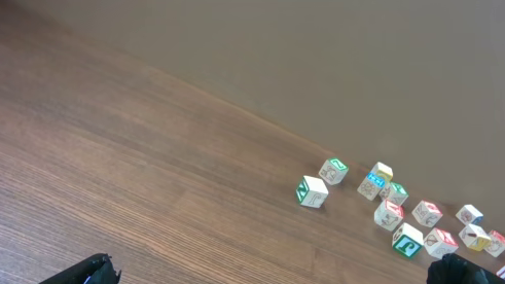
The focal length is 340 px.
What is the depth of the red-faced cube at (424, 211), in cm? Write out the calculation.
True size ≈ 3.8 cm
Opposite edges: (418, 205), (435, 222)
Apparent size = sqrt((435 - 418)^2 + (222 - 205)^2) = 24 px
Depth = focal length * true size / apparent size = 340 * 3.8 / 24 = 53.8 cm
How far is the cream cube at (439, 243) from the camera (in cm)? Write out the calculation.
True size ≈ 4.3 cm
Opposite edges: (429, 254), (450, 233)
Apparent size = sqrt((450 - 429)^2 + (254 - 233)^2) = 30 px
Depth = focal length * true size / apparent size = 340 * 4.3 / 30 = 48.7 cm
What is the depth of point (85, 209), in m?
0.296
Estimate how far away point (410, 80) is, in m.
0.570
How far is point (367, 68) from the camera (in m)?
0.570
